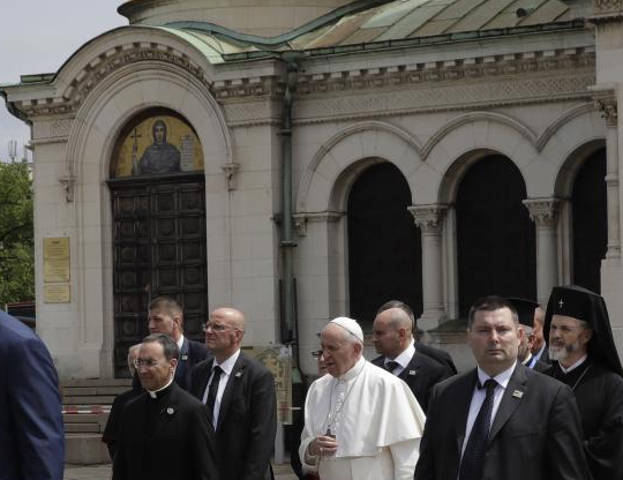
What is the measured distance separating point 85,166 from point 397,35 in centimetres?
610

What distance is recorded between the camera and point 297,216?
105ft

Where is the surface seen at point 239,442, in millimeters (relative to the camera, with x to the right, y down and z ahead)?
(-434, 1220, 11436)

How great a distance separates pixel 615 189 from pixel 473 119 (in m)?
6.10

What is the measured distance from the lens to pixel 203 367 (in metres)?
11.8

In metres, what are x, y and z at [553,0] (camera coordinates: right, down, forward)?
(3.99, -3.95, 31.31)

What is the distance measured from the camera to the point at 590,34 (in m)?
28.8

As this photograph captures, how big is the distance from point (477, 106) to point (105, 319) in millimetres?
7841

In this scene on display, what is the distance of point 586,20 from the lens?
81.8 feet

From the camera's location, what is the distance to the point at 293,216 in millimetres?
32102

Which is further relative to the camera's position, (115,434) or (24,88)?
(24,88)

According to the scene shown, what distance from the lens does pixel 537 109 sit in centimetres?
3001

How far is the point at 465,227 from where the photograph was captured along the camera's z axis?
3118 centimetres

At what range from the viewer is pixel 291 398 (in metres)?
29.5

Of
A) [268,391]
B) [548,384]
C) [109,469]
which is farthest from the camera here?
[109,469]

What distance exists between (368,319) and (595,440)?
23.1m

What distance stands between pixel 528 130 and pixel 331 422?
2035cm

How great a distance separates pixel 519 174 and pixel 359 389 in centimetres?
2073

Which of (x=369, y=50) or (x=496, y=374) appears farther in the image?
(x=369, y=50)

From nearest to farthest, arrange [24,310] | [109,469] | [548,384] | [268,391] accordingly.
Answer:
[548,384]
[268,391]
[109,469]
[24,310]

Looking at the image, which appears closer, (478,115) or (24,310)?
(478,115)

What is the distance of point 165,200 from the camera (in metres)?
33.2

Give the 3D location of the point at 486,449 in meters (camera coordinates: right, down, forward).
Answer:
(0.74, 0.89, 8.04)
